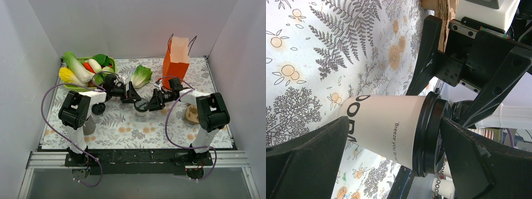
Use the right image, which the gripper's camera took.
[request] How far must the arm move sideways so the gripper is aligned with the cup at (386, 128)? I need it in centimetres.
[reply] 0.7 centimetres to the left
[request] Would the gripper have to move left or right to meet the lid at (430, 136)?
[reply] right
